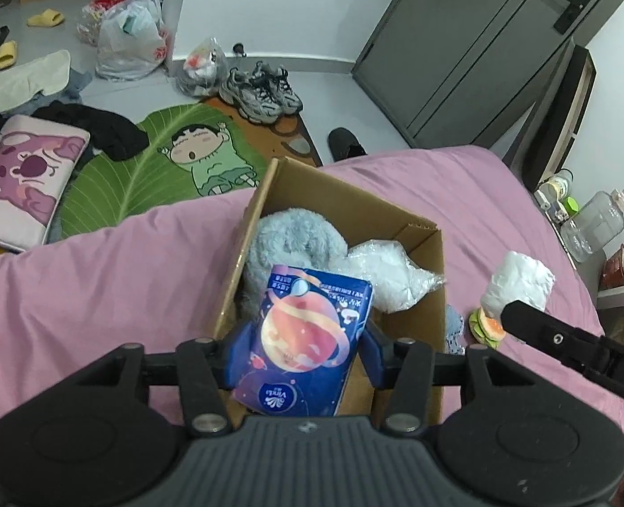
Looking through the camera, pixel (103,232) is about 244 millimeters away.
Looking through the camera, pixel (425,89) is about 1181 millimeters away.
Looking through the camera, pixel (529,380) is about 71 millimeters away.
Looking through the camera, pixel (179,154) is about 841 millimeters away.
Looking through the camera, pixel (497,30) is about 837 millimeters away.
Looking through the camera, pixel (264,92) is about 979 millimeters away.
